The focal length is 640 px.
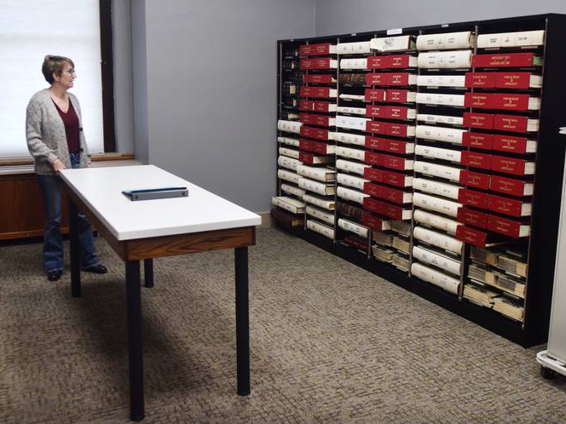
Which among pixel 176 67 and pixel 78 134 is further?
pixel 176 67

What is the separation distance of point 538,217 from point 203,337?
1.68 metres

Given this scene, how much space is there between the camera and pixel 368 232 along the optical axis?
411 centimetres

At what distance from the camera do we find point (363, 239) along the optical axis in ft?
14.1

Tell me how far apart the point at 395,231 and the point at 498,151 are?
3.26 feet

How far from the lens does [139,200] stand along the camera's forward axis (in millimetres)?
2680

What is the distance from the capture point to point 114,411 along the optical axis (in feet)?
7.89

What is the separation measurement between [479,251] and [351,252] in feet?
3.92

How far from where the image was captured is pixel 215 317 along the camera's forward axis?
3360 millimetres

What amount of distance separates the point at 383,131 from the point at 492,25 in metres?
0.92

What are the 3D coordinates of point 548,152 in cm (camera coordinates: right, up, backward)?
(120, 27, -290)

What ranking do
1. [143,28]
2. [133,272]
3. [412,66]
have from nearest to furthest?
[133,272], [412,66], [143,28]

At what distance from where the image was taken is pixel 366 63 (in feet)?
13.0

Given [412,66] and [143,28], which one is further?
[143,28]

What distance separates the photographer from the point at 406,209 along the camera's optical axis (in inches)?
150

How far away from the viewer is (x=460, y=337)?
3.14m

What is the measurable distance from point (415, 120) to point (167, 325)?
5.93ft

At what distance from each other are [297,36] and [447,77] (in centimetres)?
218

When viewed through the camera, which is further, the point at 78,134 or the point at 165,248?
the point at 78,134

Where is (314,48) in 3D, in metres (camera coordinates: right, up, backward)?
(0.22, 1.16, -4.55)

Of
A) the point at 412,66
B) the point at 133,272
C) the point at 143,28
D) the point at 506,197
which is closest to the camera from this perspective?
the point at 133,272

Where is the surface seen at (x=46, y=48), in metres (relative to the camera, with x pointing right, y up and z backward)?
(-1.79, 1.24, -4.79)

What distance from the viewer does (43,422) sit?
2.31m
